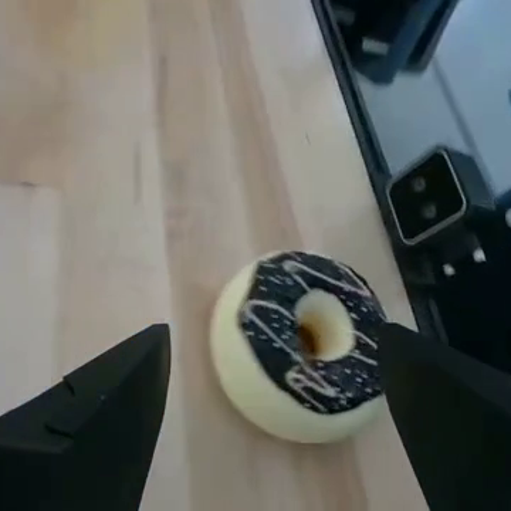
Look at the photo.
Centering the tool tip on the chocolate-iced doughnut at [303, 345] calls for a sideways translation of 1.6 centimeters to the right.
In the wrist camera image, the vertical offset of the chocolate-iced doughnut at [303, 345] from the gripper's pointing line is 3.8 centimeters down.
Looking down the gripper's axis, the fingertips are behind the chocolate-iced doughnut at [303, 345] by 6.3 centimeters.
